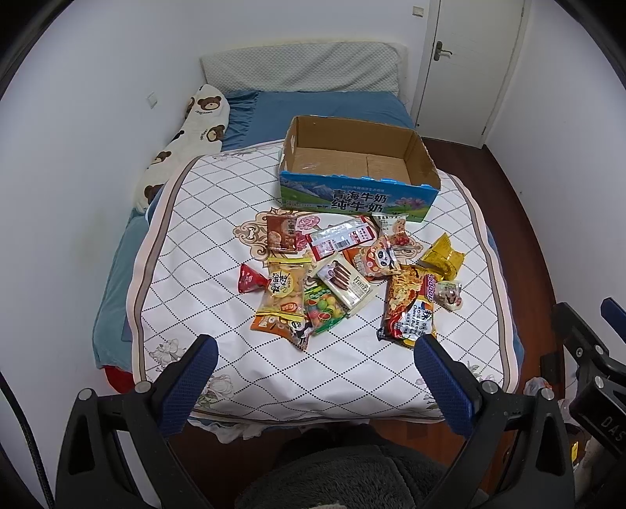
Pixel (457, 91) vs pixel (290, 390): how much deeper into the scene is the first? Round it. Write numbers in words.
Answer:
forty inches
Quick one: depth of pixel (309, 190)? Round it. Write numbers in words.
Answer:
seventeen inches
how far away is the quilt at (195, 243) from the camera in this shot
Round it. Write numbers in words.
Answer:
seventeen inches
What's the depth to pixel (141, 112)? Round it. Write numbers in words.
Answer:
thirty-three inches
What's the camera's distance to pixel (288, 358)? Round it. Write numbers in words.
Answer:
thirteen inches
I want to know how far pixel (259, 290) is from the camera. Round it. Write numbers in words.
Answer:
sixteen inches
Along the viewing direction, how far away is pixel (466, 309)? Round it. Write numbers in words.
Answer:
fourteen inches
